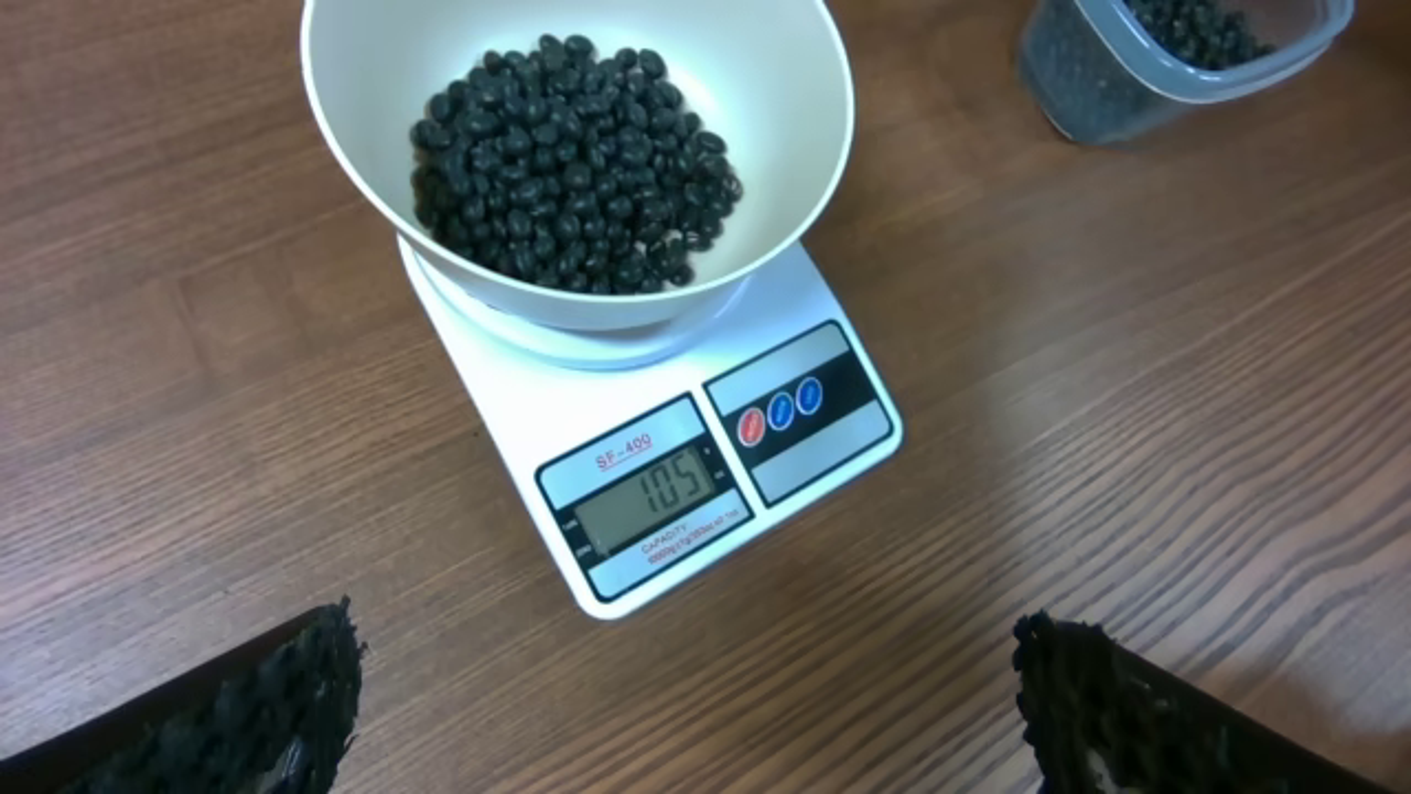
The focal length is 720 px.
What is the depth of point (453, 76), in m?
0.269
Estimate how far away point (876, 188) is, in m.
0.355
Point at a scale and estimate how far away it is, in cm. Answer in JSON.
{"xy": [684, 426], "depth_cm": 27.6}
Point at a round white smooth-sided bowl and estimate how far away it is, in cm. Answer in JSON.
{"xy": [757, 58], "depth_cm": 27.7}
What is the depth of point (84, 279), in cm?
26.5
